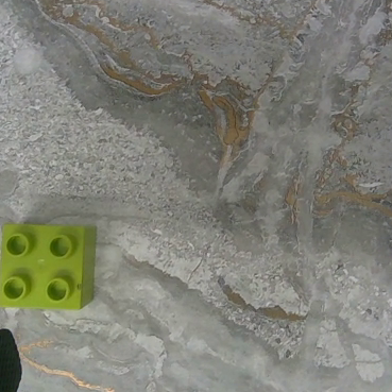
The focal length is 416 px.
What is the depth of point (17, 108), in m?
0.180
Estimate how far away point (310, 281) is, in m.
0.176
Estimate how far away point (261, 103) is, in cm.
18.2
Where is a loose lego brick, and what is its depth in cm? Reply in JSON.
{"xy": [48, 266], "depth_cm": 15.6}
